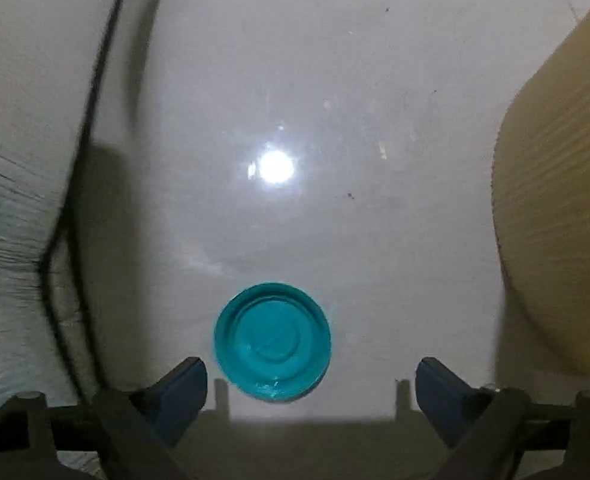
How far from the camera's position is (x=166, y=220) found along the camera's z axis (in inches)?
8.24

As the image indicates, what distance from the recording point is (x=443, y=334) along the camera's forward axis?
7.71 inches

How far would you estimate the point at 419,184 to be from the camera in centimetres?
20.5

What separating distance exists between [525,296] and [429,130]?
9.3 cm

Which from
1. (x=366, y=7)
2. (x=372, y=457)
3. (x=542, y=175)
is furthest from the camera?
(x=366, y=7)

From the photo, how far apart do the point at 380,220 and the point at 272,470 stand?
128 mm

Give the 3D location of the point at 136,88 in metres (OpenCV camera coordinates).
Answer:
(-0.084, -0.081, 0.218)

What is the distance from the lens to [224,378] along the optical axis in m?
0.199

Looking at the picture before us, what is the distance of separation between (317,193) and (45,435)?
0.156 metres

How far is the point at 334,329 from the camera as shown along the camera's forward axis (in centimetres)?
19.8

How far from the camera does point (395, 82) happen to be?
0.695 feet

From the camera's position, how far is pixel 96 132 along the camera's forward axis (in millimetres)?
215

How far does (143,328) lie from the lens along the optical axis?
20.4 cm

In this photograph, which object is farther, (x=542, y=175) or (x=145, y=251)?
(x=145, y=251)

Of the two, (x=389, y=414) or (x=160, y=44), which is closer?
(x=389, y=414)

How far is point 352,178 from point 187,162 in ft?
0.260

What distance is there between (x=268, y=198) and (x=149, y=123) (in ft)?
0.244

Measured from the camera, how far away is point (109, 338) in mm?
204

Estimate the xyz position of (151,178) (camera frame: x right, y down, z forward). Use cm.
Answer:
(-7.0, -3.0, 21.2)

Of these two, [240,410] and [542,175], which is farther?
[240,410]

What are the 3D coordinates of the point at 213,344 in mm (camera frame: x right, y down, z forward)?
(-37, 47, 196)

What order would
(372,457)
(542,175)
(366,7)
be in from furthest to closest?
(366,7), (372,457), (542,175)

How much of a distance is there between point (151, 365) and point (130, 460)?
5.53 inches
